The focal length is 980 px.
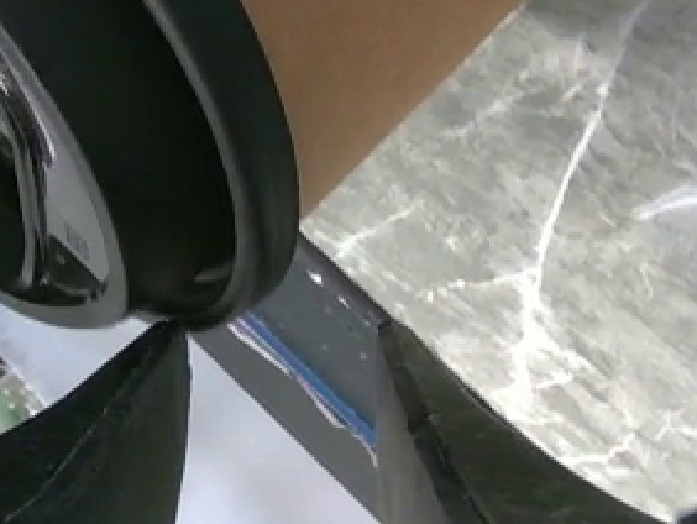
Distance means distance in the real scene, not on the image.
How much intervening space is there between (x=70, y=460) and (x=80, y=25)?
1.80 inches

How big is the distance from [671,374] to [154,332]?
0.134 metres

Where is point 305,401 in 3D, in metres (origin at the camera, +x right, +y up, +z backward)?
(-0.017, -0.054, -0.380)

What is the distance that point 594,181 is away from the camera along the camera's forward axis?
20.7 cm

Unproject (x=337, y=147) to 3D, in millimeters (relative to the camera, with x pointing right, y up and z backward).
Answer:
(-2, 15, -128)

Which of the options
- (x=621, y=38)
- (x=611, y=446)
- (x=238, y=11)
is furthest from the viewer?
(x=611, y=446)

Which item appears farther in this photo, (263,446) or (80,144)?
(263,446)

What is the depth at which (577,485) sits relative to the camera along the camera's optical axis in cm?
8.8

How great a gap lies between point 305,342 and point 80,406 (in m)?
0.251

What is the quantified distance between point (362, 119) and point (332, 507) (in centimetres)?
33.2

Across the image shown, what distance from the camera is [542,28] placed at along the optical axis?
19.2 centimetres

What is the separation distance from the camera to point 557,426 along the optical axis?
0.273 meters

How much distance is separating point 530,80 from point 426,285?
0.295ft

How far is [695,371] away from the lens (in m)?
0.219

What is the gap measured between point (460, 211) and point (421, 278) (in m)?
0.037

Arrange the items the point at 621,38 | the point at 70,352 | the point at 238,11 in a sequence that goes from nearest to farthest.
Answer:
the point at 238,11 < the point at 621,38 < the point at 70,352

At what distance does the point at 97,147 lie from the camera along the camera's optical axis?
106 mm

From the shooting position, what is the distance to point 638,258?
0.211 metres

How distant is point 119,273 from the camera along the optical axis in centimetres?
11.8

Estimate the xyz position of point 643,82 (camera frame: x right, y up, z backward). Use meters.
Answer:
(0.055, 0.033, -0.182)

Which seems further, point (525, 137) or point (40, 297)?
point (525, 137)

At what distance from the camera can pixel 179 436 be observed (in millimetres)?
143

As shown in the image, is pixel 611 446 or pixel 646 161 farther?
pixel 611 446
